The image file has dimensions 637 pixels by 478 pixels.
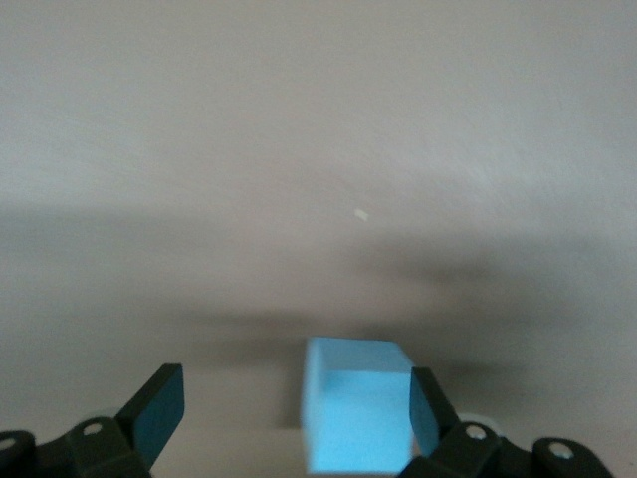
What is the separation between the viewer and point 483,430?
0.345 feet

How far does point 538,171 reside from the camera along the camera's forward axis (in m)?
0.267

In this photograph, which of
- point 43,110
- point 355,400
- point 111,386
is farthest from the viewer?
point 111,386

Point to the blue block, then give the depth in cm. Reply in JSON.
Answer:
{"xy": [356, 403], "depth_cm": 21.1}

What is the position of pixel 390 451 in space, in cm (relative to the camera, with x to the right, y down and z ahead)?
(3.9, 11.7, 21.5)

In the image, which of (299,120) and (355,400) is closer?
(355,400)

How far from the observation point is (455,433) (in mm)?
106

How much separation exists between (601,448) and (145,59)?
0.427 meters

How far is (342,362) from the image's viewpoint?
0.221 m

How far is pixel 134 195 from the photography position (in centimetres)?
24.7

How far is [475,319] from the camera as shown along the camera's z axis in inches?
10.76

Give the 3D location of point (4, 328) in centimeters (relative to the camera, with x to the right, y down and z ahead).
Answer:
(-20.6, 5.5, 24.8)

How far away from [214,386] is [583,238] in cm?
28.2

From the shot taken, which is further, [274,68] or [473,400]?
[473,400]

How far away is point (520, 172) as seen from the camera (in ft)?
0.872

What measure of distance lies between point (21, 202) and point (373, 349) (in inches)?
9.56

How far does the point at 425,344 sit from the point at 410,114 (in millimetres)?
158

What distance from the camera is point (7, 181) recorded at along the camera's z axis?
24.0 cm
